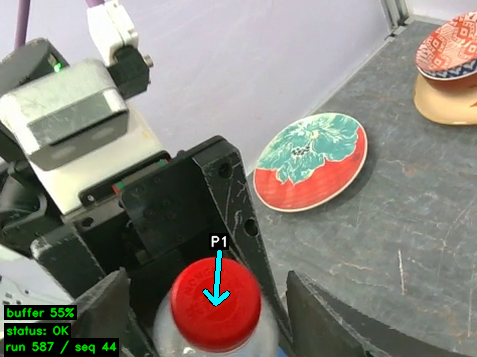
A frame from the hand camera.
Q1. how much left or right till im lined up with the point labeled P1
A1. 0.1 inches right

